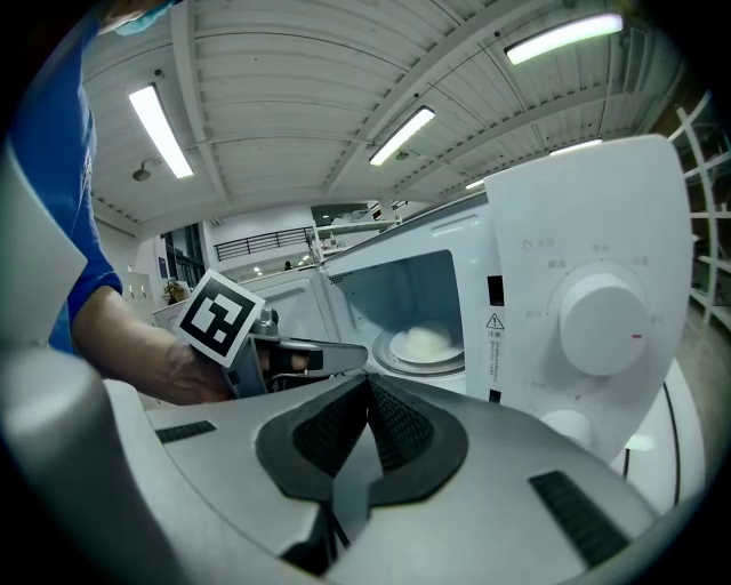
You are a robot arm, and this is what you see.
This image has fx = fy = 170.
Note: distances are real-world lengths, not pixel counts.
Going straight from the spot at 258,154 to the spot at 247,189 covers 0.88m.
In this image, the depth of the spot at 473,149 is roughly 2.35m.
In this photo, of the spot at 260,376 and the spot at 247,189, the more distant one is the spot at 247,189.
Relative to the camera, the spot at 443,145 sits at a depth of 2.39m.
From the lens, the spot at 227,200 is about 2.26m away.
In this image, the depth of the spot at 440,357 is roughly 0.23m.
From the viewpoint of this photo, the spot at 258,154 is 1.75m away.
